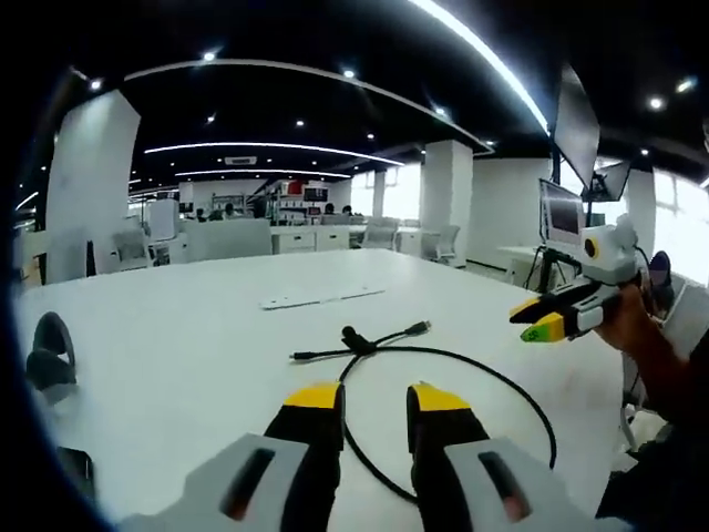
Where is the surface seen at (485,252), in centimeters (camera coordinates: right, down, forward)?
(266.4, -45.2, 483.8)

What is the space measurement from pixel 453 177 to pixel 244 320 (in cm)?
449.3

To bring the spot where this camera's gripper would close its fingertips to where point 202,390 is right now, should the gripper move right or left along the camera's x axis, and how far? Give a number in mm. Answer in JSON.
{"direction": "left", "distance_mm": 193}

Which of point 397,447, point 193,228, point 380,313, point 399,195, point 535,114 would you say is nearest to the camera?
point 397,447

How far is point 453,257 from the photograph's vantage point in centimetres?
379.7

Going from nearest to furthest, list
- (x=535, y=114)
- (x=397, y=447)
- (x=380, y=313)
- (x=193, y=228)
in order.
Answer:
(x=397, y=447), (x=380, y=313), (x=193, y=228), (x=535, y=114)

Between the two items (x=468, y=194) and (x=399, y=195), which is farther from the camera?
(x=399, y=195)

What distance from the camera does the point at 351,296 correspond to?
54.3cm

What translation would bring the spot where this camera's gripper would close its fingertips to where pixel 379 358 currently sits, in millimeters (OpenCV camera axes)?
(17, 70, 184)

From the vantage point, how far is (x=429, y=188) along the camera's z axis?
4.463m

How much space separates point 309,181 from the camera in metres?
5.834

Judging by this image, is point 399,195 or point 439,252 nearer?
point 439,252

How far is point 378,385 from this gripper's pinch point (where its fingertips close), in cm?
15.4

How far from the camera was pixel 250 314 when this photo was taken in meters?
0.406

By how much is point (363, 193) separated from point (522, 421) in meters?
6.244

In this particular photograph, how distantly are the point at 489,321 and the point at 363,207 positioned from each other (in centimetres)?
584.4

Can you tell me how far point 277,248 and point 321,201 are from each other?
3467 millimetres

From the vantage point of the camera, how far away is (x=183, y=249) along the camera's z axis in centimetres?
166.1

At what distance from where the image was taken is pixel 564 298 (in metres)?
0.210

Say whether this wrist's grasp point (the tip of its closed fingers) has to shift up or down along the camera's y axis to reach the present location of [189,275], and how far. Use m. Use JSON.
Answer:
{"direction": "up", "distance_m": 0.039}

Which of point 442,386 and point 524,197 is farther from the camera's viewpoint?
point 524,197

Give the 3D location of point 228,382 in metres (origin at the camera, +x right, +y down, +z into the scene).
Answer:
(-0.169, 0.134, 0.220)

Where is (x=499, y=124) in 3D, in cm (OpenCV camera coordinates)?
(222.8, -252.4, 293.6)

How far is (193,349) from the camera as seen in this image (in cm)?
26.3

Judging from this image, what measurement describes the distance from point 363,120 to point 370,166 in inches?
91.59

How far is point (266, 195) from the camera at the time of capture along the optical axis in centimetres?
539.9

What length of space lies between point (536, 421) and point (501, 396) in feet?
0.200
